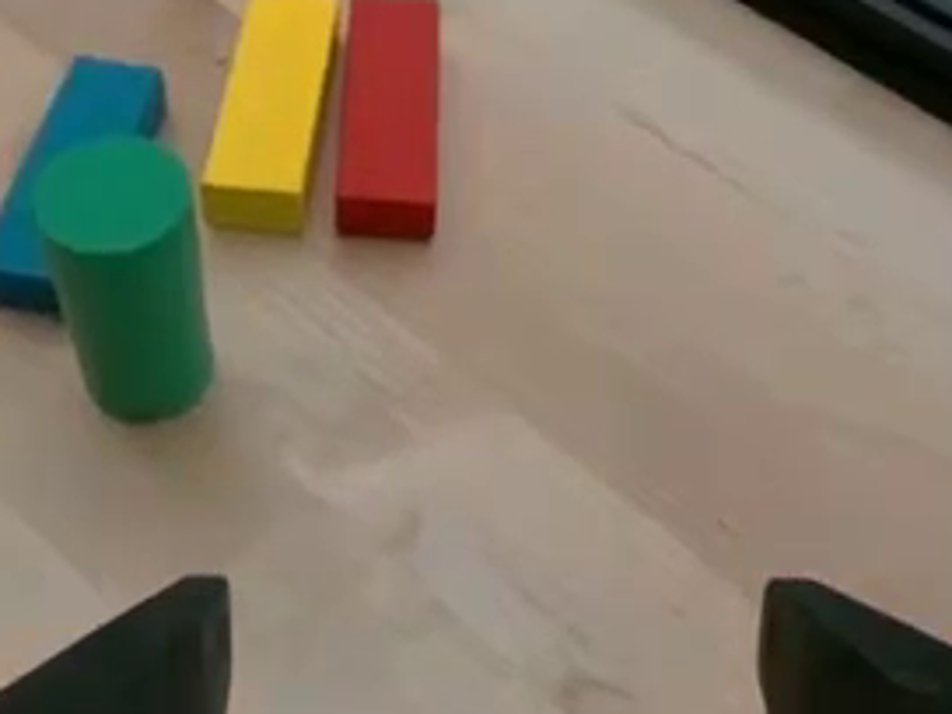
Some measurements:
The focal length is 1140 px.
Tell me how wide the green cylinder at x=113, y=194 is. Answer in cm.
Approximately 2.8 centimeters.

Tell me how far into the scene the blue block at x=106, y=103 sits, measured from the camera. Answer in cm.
The blue block at x=106, y=103 sits about 28.8 centimeters away.

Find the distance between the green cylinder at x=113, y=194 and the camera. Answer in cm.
Depth: 21.3 centimeters.

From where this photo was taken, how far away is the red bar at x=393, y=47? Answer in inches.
Around 11.9 inches.

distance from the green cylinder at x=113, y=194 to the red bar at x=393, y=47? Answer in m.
approx 0.117 meters

